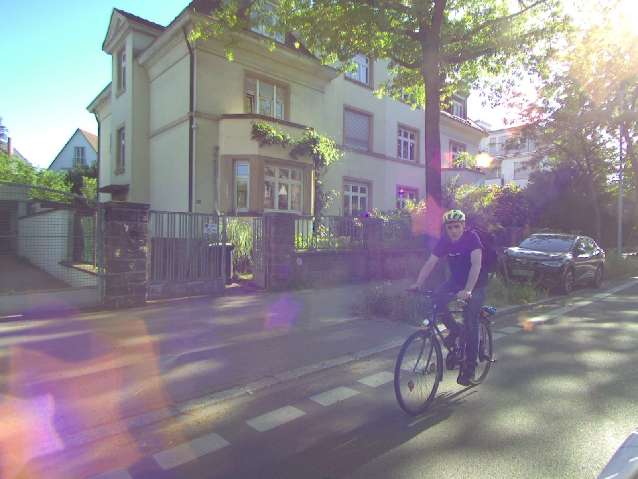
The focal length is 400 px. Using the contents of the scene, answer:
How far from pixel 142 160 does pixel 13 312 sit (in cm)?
1110

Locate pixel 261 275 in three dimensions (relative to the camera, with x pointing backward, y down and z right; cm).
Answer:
(-972, 85, -140)

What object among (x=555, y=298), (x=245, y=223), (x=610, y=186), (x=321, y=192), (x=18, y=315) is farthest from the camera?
(x=610, y=186)

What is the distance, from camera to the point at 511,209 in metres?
23.2

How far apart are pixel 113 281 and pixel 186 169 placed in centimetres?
739

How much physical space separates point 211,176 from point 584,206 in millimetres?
24126

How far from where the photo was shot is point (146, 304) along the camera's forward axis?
23.9ft

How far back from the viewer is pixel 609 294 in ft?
34.0

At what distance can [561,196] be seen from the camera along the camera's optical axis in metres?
25.9

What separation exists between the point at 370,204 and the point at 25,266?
13762 millimetres

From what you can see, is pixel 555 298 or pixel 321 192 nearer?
pixel 555 298

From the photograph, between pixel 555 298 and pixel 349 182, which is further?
pixel 349 182

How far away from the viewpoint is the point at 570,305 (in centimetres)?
864

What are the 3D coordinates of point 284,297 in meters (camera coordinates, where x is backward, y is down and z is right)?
(-8.34, 1.17, -0.73)

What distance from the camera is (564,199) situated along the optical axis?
25530mm

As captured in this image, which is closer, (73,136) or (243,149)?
(243,149)

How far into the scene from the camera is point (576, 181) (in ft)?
86.0

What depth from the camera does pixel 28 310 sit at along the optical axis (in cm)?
633

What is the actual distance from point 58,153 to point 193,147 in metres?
51.3

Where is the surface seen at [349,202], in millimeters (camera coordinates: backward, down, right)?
(-18341, -1626, 1442)

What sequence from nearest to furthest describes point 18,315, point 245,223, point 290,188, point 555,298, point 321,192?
point 18,315, point 555,298, point 245,223, point 321,192, point 290,188

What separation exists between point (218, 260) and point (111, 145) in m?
12.8

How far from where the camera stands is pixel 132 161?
16.0 meters
